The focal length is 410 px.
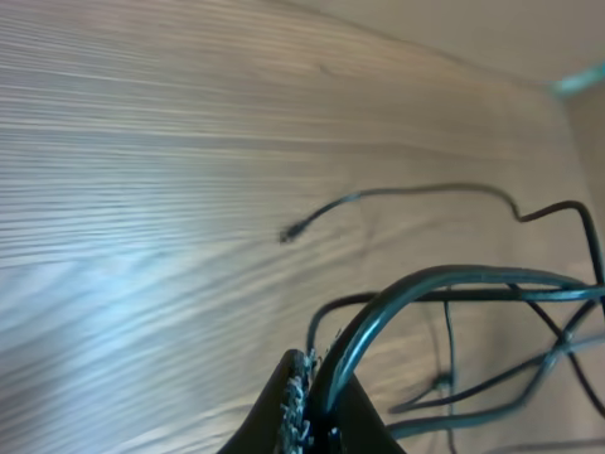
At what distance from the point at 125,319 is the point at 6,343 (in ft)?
0.212

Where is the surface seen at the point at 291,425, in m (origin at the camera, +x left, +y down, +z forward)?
(0.002, 0.031, 0.063)

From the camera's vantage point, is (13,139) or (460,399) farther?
(460,399)

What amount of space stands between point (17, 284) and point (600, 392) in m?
0.846

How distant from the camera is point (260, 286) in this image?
34.6 cm

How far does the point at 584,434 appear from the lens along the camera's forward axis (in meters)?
0.612

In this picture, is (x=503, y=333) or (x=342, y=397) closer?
(x=342, y=397)

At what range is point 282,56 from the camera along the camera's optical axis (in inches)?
16.71

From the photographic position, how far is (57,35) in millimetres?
299

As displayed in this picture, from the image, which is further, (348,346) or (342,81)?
(342,81)

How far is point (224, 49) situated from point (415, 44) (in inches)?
12.75

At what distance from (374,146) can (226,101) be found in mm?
187

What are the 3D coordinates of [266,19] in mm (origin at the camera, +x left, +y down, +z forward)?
(37, -214, 423)

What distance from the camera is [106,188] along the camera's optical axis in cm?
29.5

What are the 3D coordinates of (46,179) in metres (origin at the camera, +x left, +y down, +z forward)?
(0.168, -0.031, 0.274)

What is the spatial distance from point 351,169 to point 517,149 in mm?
427

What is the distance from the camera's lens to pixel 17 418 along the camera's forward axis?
237 millimetres

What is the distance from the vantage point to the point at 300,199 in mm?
394

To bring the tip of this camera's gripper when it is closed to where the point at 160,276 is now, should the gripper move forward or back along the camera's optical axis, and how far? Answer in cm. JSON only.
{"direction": "forward", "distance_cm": 20.6}

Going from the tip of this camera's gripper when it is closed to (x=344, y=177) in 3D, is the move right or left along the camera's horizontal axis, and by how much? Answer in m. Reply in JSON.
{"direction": "right", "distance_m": 0.042}

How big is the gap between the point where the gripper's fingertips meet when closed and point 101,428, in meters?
0.227

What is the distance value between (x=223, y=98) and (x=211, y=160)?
6.3 centimetres

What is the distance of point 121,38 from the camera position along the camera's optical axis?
327mm

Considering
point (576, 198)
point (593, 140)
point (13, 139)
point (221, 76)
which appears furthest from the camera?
point (593, 140)

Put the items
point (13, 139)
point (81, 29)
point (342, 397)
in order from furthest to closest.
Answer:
point (81, 29) → point (13, 139) → point (342, 397)

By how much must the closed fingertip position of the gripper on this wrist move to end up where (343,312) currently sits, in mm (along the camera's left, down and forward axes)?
(-36, 48, 297)

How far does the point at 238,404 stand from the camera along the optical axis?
0.312 m
